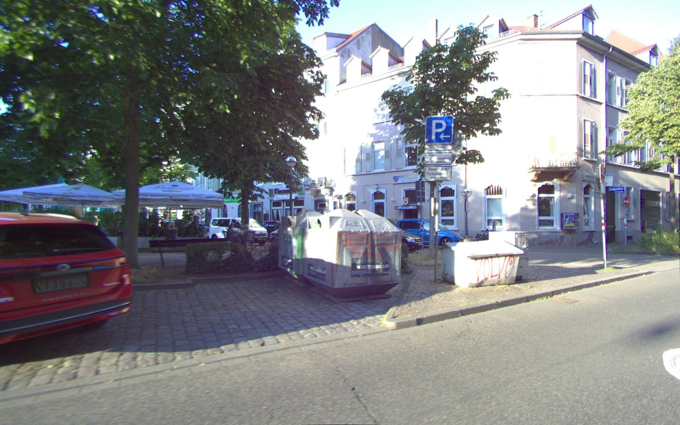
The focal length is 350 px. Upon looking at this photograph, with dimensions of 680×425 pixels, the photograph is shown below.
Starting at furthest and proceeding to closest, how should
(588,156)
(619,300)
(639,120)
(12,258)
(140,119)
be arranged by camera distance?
(588,156) → (639,120) → (140,119) → (619,300) → (12,258)

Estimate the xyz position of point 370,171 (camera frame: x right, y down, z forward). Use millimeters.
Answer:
(2387, -3508, 29472)

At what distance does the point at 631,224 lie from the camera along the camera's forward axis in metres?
26.8

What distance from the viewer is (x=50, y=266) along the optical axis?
3.43 meters

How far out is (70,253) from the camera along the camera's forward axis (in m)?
3.65

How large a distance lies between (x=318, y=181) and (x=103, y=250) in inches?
1103

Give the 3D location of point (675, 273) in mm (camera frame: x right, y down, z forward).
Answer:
(9292, 1561, 9733)

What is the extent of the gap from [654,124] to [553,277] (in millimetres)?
15482

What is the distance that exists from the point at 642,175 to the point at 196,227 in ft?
108

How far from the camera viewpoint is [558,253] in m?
15.6

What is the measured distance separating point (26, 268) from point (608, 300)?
8.72m

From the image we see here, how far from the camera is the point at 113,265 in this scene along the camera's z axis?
4.06 metres

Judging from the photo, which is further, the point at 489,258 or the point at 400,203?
the point at 400,203

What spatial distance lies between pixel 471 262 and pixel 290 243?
3.89 m

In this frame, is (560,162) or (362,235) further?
(560,162)

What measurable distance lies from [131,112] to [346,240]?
5560mm

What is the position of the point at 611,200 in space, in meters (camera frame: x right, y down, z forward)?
(19.79, -1.04, 25.66)

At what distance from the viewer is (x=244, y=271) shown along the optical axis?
338 inches

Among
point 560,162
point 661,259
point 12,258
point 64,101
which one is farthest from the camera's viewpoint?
point 560,162

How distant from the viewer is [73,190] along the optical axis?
1385cm

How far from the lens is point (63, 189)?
13732 mm

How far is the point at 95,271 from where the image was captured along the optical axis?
12.7ft
